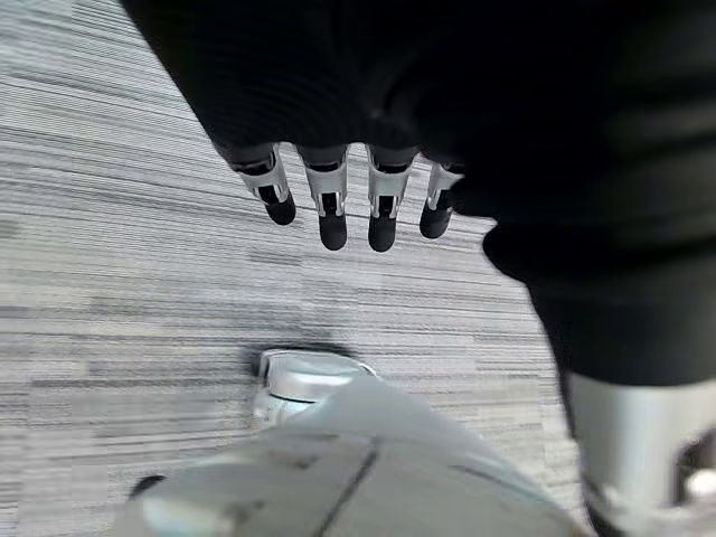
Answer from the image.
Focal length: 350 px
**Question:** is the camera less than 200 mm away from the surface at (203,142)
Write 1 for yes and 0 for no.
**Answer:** 0

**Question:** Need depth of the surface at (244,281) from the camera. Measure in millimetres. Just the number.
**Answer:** 545

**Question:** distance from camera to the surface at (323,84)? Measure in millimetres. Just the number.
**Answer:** 70

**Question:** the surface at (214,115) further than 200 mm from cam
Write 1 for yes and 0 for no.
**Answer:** 0

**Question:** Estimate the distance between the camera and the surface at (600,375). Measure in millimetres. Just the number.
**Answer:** 66

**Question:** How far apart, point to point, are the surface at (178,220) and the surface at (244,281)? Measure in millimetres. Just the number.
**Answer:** 130

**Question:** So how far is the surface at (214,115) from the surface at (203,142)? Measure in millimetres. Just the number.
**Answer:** 546

